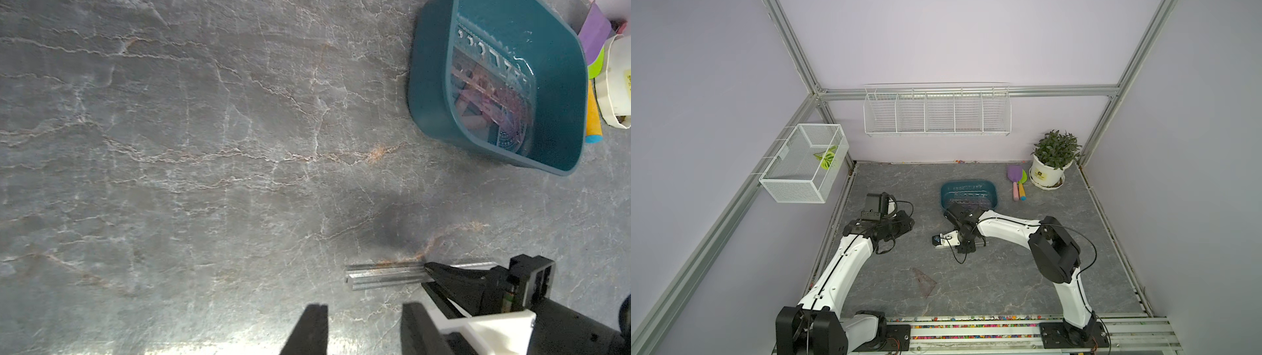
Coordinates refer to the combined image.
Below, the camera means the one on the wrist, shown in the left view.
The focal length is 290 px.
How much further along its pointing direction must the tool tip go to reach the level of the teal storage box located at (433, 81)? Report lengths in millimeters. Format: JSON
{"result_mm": 181}
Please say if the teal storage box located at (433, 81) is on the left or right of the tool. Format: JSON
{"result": "right"}
